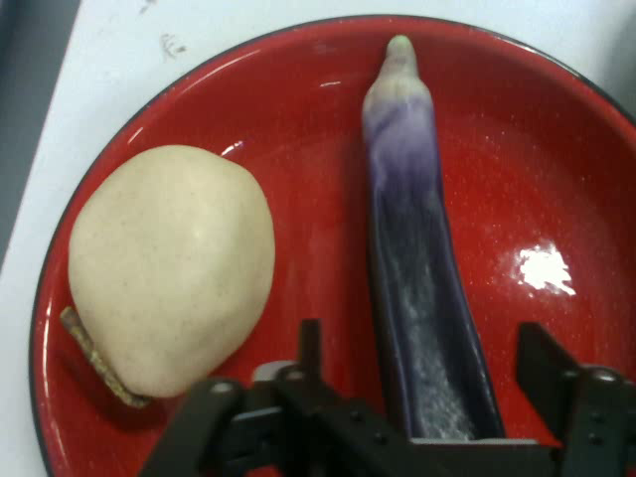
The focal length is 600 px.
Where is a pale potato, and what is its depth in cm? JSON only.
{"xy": [170, 266], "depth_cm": 19.1}
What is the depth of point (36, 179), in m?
0.289
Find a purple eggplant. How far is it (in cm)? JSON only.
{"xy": [423, 289], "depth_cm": 20.8}
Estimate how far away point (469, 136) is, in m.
0.253
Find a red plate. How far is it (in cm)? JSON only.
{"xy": [557, 149], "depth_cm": 23.7}
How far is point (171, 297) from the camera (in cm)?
19.1
